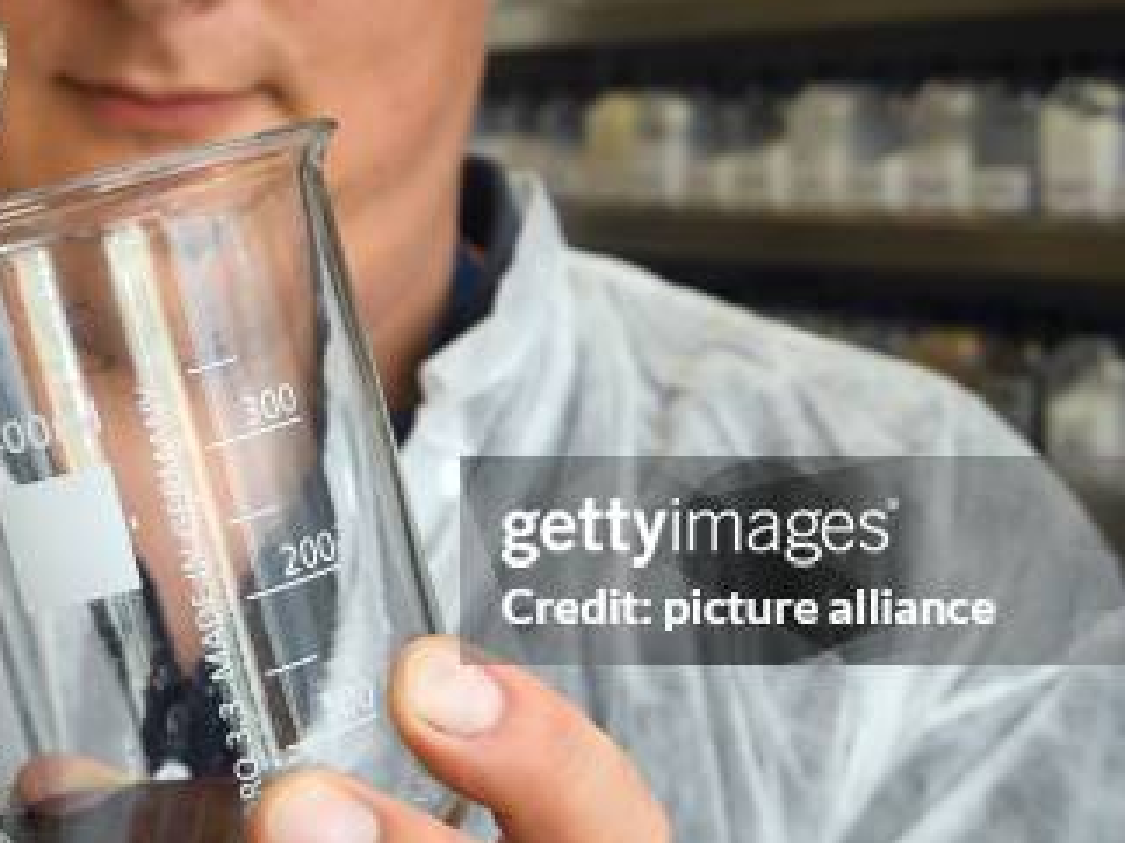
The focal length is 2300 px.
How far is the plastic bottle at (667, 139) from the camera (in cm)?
343.9
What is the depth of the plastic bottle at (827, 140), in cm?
314.3
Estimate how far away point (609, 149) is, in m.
3.570
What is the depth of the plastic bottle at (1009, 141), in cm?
284.2
